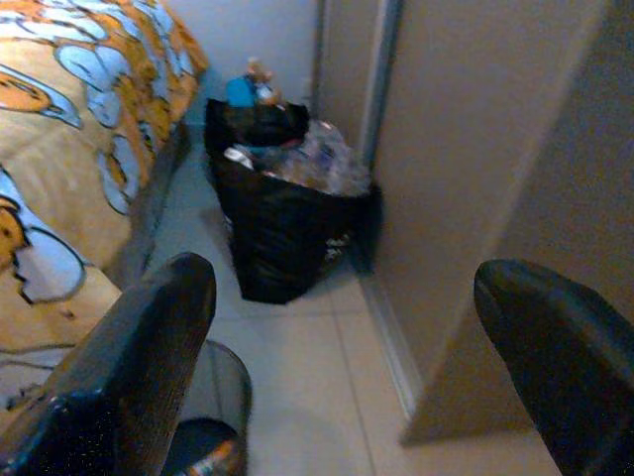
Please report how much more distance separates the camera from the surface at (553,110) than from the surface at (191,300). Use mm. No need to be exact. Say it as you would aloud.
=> Three hundred twenty-nine millimetres
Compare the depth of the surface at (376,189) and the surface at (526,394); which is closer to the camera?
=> The surface at (526,394)
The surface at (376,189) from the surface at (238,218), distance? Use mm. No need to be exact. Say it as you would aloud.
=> Three hundred ninety-five millimetres
